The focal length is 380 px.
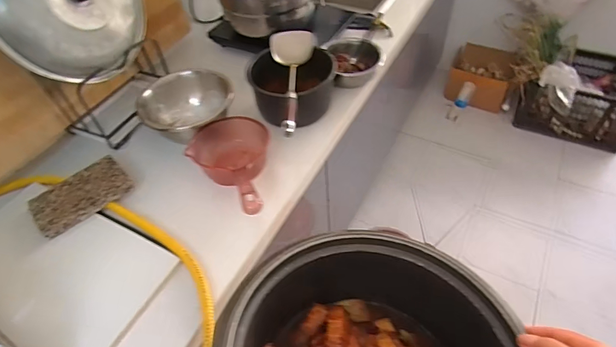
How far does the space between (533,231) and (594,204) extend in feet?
1.230

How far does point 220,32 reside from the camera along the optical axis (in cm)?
112.0

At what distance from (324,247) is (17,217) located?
715 millimetres

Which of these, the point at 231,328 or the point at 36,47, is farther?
the point at 36,47

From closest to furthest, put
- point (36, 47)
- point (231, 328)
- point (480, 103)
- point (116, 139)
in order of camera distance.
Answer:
point (231, 328)
point (36, 47)
point (116, 139)
point (480, 103)

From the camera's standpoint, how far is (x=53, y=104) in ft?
2.747

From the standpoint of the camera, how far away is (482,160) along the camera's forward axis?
6.185 feet

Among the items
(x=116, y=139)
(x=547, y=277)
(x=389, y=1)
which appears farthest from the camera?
(x=547, y=277)

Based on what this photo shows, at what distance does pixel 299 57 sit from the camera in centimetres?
92.3

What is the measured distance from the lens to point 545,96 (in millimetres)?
1774

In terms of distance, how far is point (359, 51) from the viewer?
101.2 cm

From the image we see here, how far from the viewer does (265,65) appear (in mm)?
944

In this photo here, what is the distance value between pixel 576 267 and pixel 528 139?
749 millimetres

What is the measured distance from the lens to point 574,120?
5.985ft

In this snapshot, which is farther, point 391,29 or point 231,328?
point 391,29

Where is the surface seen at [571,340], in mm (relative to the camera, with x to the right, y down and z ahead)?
(235, 149, 340)

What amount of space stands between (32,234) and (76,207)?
175 millimetres

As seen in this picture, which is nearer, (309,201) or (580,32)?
(309,201)

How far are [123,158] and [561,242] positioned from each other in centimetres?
158.8

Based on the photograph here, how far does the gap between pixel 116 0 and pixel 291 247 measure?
2.336 ft

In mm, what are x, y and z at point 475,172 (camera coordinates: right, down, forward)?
(811, -7, 1850)

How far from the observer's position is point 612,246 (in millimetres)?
1577

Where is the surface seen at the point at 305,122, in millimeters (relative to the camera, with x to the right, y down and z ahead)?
(-6, -120, 897)
